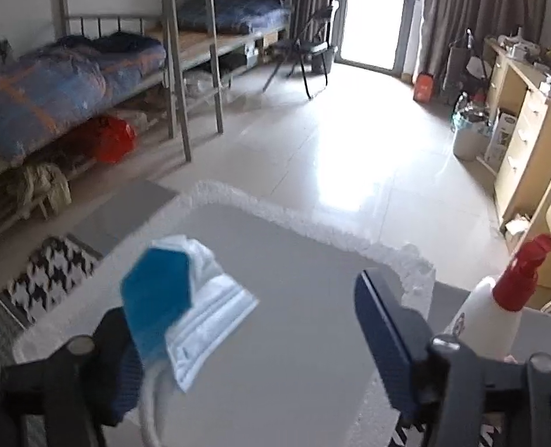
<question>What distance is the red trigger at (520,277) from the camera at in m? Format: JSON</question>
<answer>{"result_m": 0.19}</answer>
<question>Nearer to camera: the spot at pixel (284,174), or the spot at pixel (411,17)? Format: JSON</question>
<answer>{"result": "spot at pixel (284,174)"}</answer>
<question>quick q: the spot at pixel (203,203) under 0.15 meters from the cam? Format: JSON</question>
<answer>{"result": false}</answer>
